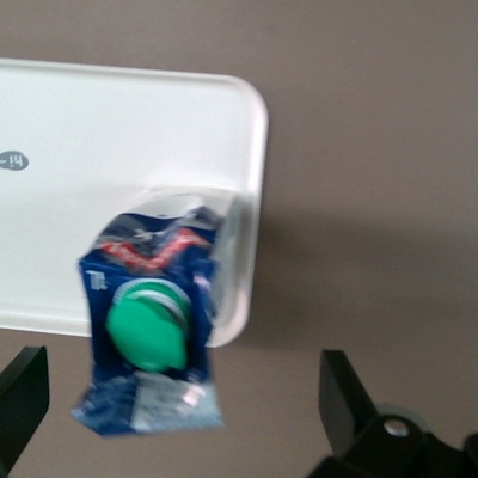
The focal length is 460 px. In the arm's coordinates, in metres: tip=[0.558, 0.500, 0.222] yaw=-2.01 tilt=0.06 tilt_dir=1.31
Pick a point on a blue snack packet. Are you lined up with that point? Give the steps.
Blue snack packet: at (146, 322)
Spot straight below the gripper: (199, 312)
Gap right in the image ≈ -0.022 m
Gap up in the image ≈ 0.000 m
Image right, in the arm's axes = (cos(yaw), sin(yaw)) = (cos(-2.01), sin(-2.01)) = (-0.425, -0.905)
Image up, in the arm's axes = (-sin(yaw), cos(yaw)) = (0.905, -0.425)
Move = gap right × image right + gap up × image up = -0.022 × (-0.425, -0.905) + 0.000 × (0.905, -0.425) = (0.009, 0.020) m
New position = tip + move = (0.558, 0.500) + (0.009, 0.020) = (0.567, 0.520) m
Distance to move = √(0.009² + 0.020²) = 0.022 m
Lined up (within 0.02 m)? 0.022 ≥ 0.02, so no
